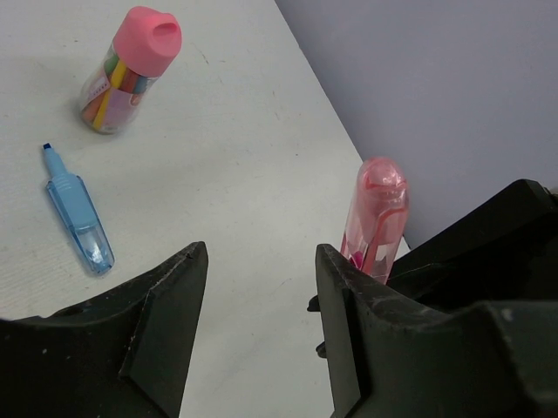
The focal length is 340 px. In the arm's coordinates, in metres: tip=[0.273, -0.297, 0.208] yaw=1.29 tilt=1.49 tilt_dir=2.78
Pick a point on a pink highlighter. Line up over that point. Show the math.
Pink highlighter: at (378, 212)
Going straight down, the gripper lands at: (107, 328)
Error right in the picture ≈ -0.005 m (measured in the arm's xy plane; from this camera angle, the point appears right of the landing spot)
Error up in the picture ≈ -0.011 m (measured in the arm's xy plane; from this camera angle, the point appears above the landing spot)
Picture right, in the arm's axes = (cos(yaw), sin(yaw)) = (cos(1.29), sin(1.29)) = (0.277, 0.961)
Picture up, in the arm's axes = (-sin(yaw), cos(yaw)) = (-0.961, 0.277)
Move = error right × picture right + error up × picture up = -0.005 × (0.277, 0.961) + (-0.011) × (-0.961, 0.277) = (0.009, -0.008) m
Target = tip + move = (0.273, -0.297) + (0.009, -0.008) = (0.282, -0.305) m
Length of the move = √(0.009² + (-0.008)²) = 0.012 m
Lined up before moving (within 0.02 m)? 0.012 < 0.02, so yes
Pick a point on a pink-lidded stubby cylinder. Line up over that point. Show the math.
Pink-lidded stubby cylinder: at (146, 45)
Going straight down, the gripper lands at: (107, 328)
Error right in the picture ≈ -0.062 m (measured in the arm's xy plane; from this camera angle, the point appears right of the landing spot)
Error up in the picture ≈ 0.161 m
Picture right, in the arm's axes = (cos(yaw), sin(yaw)) = (cos(1.29), sin(1.29)) = (0.277, 0.961)
Picture up, in the arm's axes = (-sin(yaw), cos(yaw)) = (-0.961, 0.277)
Move = error right × picture right + error up × picture up = -0.062 × (0.277, 0.961) + 0.161 × (-0.961, 0.277) = (-0.172, -0.015) m
Target = tip + move = (0.273, -0.297) + (-0.172, -0.015) = (0.101, -0.312) m
Length of the move = √((-0.172)² + (-0.015)²) = 0.173 m
Lined up before moving (within 0.02 m)? 0.173 ≥ 0.02, so no
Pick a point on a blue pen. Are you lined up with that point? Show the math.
Blue pen: at (66, 189)
Going straight down, the gripper lands at: (107, 328)
Error right in the picture ≈ -0.064 m
Error up in the picture ≈ 0.095 m
Picture right, in the arm's axes = (cos(yaw), sin(yaw)) = (cos(1.29), sin(1.29)) = (0.277, 0.961)
Picture up, in the arm's axes = (-sin(yaw), cos(yaw)) = (-0.961, 0.277)
Move = error right × picture right + error up × picture up = -0.064 × (0.277, 0.961) + 0.095 × (-0.961, 0.277) = (-0.109, -0.035) m
Target = tip + move = (0.273, -0.297) + (-0.109, -0.035) = (0.164, -0.332) m
Length of the move = √((-0.109)² + (-0.035)²) = 0.114 m
Lined up (within 0.02 m)? 0.114 ≥ 0.02, so no
